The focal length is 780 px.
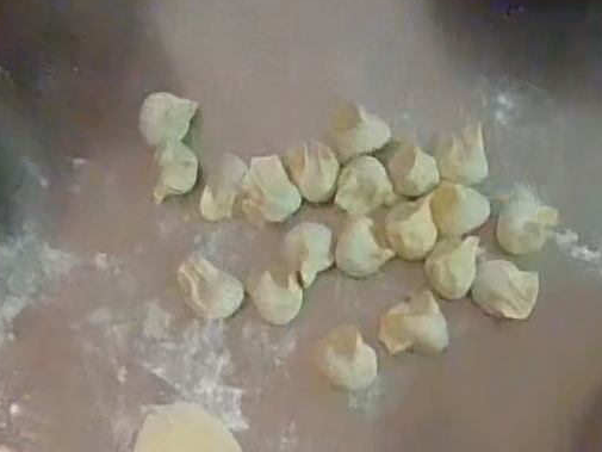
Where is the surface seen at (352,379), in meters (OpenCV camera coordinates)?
(0.030, 0.091, 0.460)

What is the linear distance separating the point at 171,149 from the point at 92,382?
0.503ft

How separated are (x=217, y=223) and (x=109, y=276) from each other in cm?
7.8

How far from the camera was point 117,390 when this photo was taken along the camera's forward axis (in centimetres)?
49.2

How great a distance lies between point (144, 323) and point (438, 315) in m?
0.186

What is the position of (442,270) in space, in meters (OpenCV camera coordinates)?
(0.084, 0.026, 0.461)

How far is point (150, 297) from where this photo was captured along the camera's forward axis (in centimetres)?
50.5

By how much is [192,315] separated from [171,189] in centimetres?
8.2

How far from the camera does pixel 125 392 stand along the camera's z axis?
491 mm

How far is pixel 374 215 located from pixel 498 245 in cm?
7.9

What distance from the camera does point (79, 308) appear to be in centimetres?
50.5

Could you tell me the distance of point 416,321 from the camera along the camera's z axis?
0.457 meters

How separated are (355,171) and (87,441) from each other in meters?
0.234

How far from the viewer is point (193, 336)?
49.6 cm

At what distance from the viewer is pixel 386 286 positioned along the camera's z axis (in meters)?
0.487

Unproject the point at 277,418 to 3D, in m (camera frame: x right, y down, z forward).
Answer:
(-0.014, 0.117, 0.477)

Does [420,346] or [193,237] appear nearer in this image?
[420,346]

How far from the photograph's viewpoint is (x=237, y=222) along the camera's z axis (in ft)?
1.664

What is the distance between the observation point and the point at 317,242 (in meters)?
0.481
